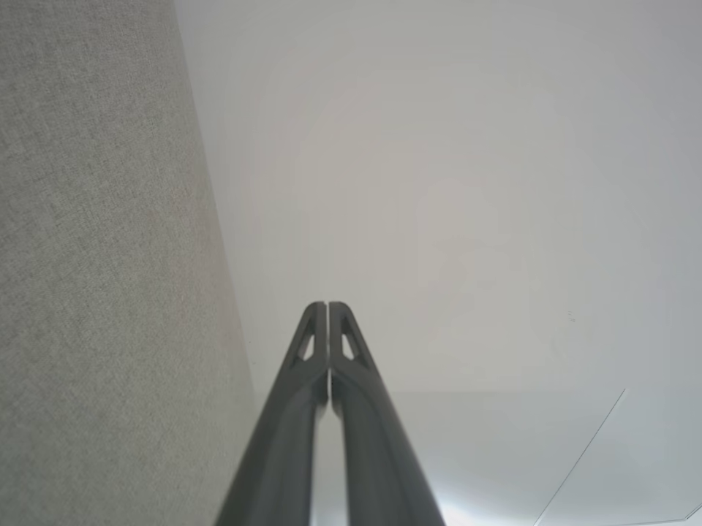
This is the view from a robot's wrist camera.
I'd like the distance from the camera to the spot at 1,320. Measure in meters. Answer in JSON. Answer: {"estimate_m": 0.121}
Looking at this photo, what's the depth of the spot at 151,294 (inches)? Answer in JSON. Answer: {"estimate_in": 8.4}
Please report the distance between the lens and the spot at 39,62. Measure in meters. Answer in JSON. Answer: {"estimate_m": 0.133}
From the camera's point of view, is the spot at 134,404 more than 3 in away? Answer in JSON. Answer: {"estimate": true}
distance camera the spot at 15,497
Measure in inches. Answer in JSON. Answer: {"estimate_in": 5.0}
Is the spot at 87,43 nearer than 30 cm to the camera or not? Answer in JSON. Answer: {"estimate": true}
